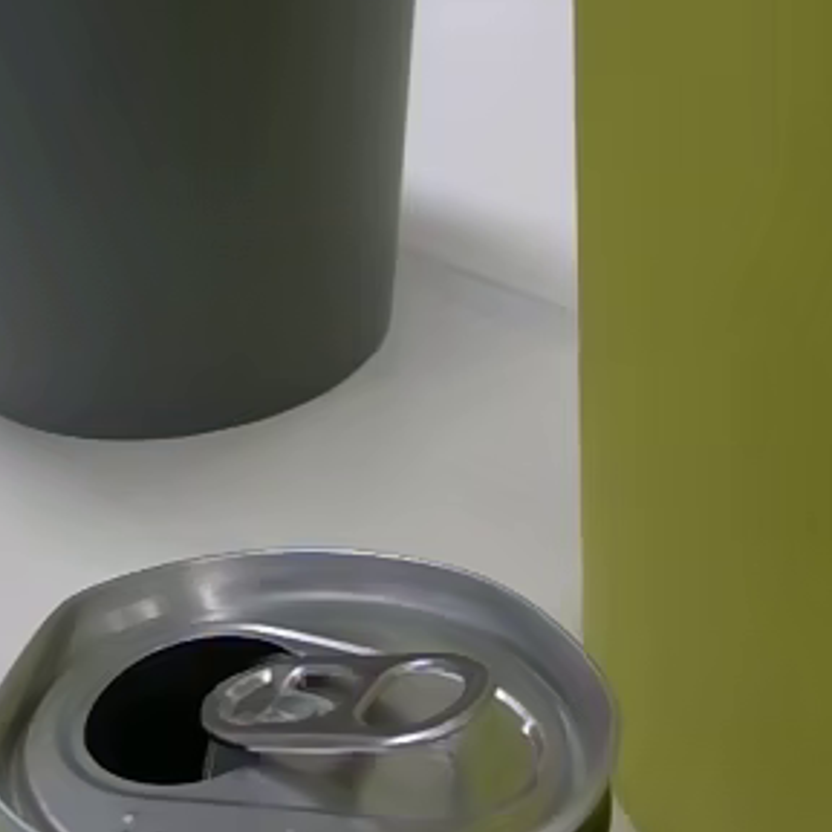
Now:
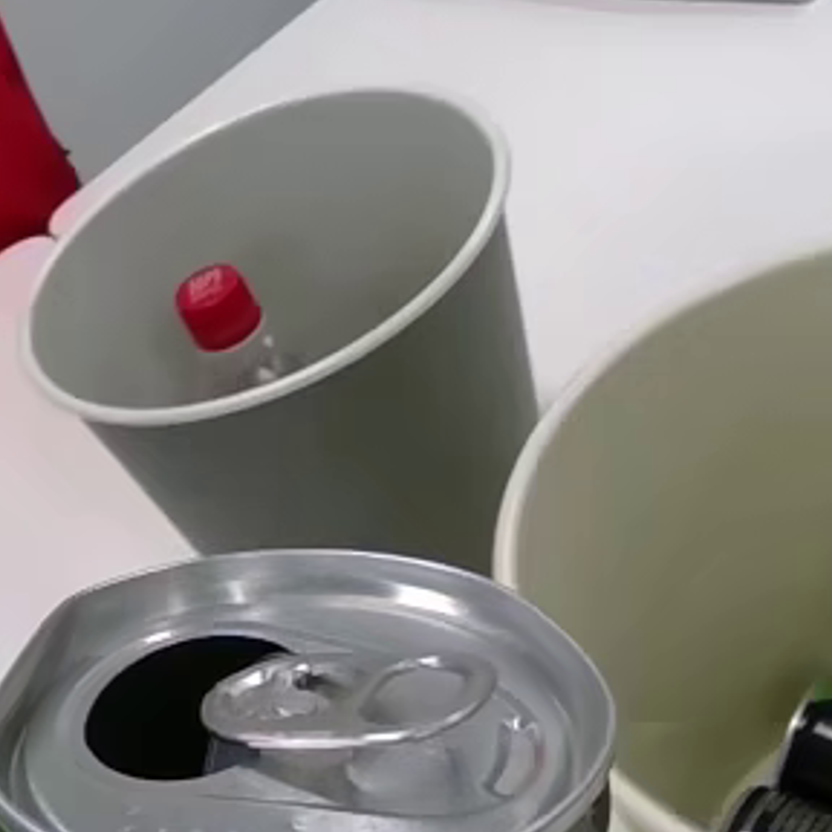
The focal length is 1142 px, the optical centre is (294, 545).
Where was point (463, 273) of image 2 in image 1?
out of view
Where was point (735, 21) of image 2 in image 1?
out of view
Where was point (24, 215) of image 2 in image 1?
out of view
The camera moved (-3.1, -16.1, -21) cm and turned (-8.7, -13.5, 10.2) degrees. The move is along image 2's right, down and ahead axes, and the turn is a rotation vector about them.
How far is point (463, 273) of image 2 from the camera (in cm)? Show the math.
Match in image 1: out of view, so can't triangulate
Depth by eye ≈ 38.7 cm
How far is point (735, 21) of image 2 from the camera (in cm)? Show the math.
Match in image 1: out of view, so can't triangulate
Depth by eye ≈ 83.0 cm
